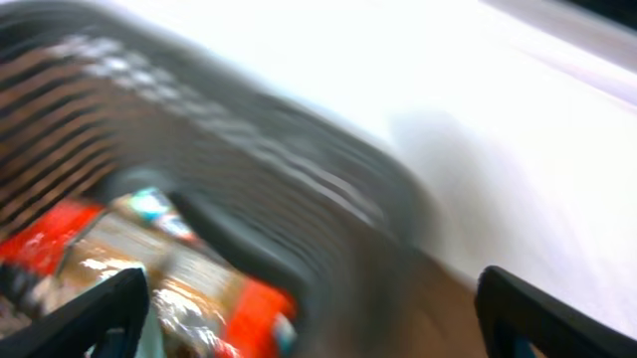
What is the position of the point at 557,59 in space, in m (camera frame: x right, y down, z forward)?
(0.212, -0.104, 0.280)

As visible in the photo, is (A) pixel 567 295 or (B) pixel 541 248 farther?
(A) pixel 567 295

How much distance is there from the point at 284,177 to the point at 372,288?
0.23 metres

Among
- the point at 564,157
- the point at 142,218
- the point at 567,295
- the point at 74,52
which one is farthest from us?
the point at 567,295

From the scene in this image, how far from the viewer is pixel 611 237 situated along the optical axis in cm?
34.1

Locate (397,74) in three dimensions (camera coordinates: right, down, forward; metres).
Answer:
(0.086, -0.108, 0.338)

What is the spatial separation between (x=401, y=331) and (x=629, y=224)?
299 mm

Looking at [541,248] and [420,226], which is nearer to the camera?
[541,248]

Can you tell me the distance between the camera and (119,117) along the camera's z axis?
15.75 inches

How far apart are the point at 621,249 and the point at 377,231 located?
0.30 meters

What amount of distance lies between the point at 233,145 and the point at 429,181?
0.829ft

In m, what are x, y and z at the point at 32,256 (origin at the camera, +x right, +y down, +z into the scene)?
(-0.305, 0.085, 0.344)

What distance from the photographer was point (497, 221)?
1.332 ft

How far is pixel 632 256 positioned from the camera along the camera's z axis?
343 millimetres

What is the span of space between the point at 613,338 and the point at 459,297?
1.672 ft

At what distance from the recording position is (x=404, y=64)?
327mm

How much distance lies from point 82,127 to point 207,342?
298 mm

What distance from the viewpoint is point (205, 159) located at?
1.391 ft

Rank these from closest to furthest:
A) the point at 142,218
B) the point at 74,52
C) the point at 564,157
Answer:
the point at 564,157, the point at 74,52, the point at 142,218

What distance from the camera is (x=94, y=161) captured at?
1.419 feet

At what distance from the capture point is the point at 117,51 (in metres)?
0.33

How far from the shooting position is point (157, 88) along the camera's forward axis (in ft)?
1.16
